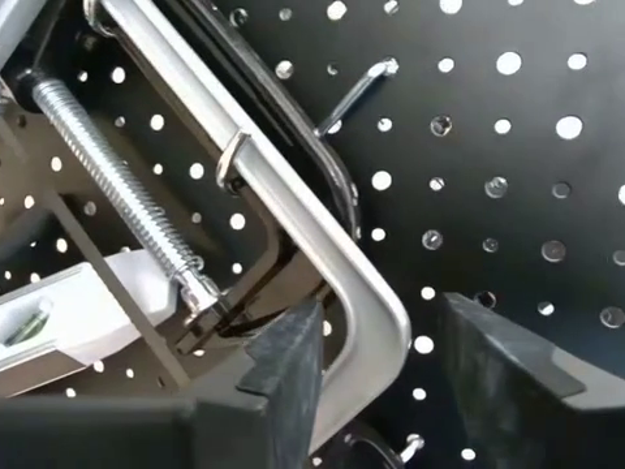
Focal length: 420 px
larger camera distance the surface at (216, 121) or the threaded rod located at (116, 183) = The threaded rod located at (116, 183)
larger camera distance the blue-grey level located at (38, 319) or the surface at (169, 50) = The blue-grey level located at (38, 319)
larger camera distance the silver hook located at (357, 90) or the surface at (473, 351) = The silver hook located at (357, 90)
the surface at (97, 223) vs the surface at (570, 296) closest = The surface at (570, 296)
